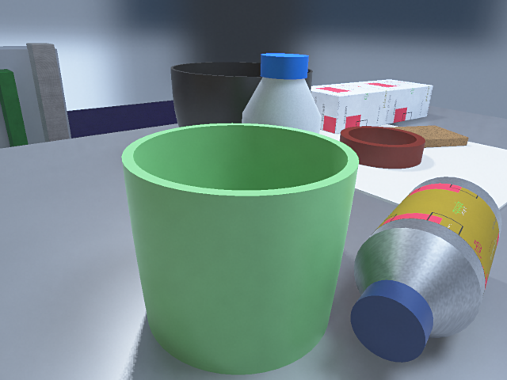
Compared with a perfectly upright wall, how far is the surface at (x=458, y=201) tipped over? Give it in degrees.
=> 79°.
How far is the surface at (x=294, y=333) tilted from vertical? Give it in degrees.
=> 4°.
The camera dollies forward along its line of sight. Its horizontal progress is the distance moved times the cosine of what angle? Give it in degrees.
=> 23°.
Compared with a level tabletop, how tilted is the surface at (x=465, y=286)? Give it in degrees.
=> 65°.
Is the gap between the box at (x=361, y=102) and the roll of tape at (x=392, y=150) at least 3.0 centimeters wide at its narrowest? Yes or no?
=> Yes.
